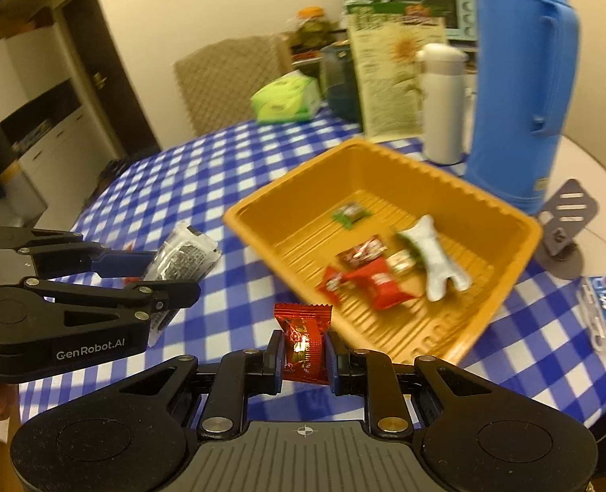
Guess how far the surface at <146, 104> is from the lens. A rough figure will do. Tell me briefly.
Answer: The surface at <146, 104> is at a depth of 128 centimetres.
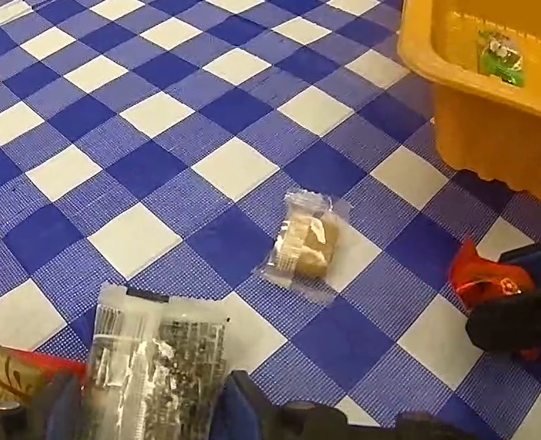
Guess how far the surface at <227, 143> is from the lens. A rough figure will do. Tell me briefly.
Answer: The surface at <227, 143> is at a depth of 24 centimetres.
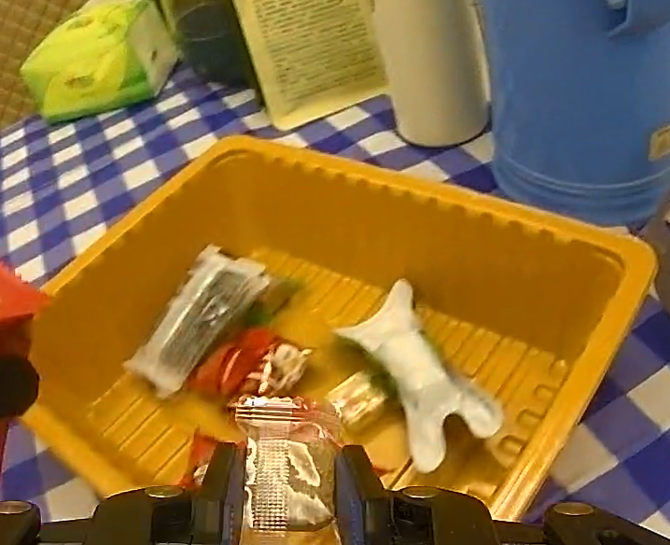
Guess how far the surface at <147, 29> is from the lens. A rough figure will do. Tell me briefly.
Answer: The surface at <147, 29> is at a depth of 67 centimetres.
